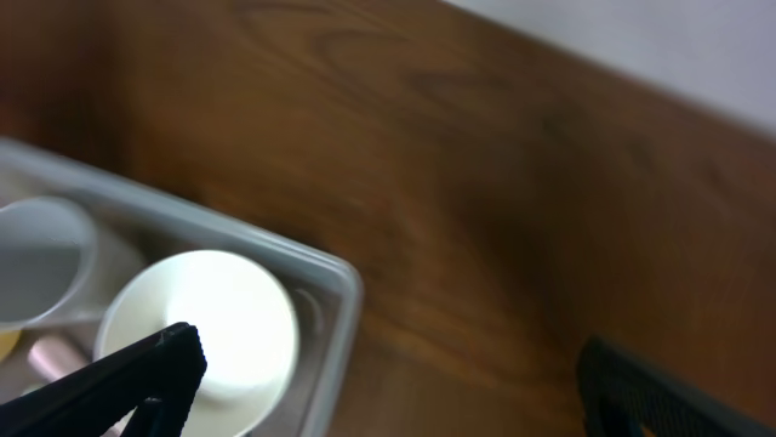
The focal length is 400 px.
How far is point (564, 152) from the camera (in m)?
0.382
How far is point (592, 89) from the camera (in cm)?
40.5
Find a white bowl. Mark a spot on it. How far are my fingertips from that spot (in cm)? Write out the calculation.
Where the fingertips would meet: at (383, 361), depth: about 9.5 cm
White bowl: at (246, 319), depth: about 26.2 cm
Forward = object depth - fingertip depth = 26.2 - 9.5 = 16.7 cm
Right of the fingertips: about -9.2 cm
Down from the fingertips: about 3.4 cm
Distance = sqrt(forward^2 + right^2 + down^2) = sqrt(16.7^2 + (-9.2)^2 + 3.4^2) = 19.4 cm
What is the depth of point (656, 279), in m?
0.355
